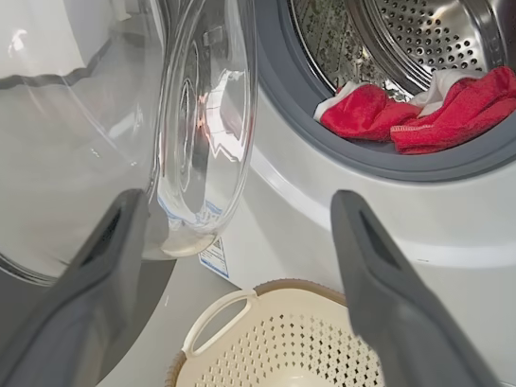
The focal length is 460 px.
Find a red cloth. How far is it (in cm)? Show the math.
Pixel: (483, 98)
Edges: (402, 153), (515, 77)
Size in pixels = sqrt((515 - 402)^2 + (153 - 77)^2) = 136 px
Actual size: about 12.3 cm
Depth = focal length * actual size / size in pixels = 460 * 12.3 / 136 = 41.6 cm
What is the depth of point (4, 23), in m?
0.212
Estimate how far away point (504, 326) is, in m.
0.389
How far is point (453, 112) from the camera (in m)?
0.419
